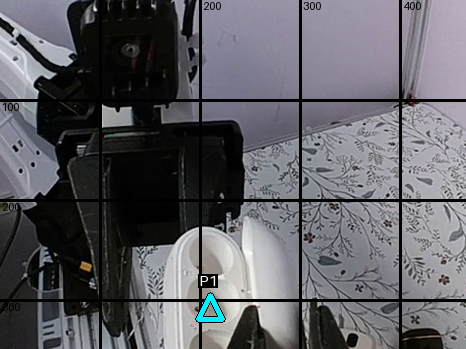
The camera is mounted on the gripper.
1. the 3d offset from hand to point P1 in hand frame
left 23 mm, up 2 mm, forward 3 mm
